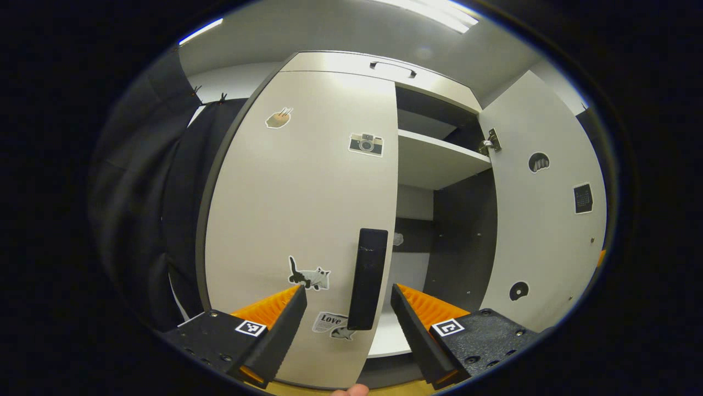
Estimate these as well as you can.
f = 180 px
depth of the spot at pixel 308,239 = 0.196 m
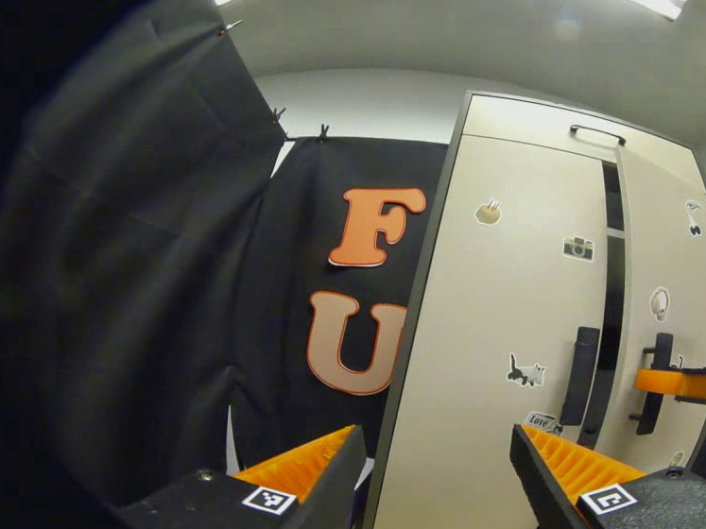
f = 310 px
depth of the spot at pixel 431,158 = 0.977 m
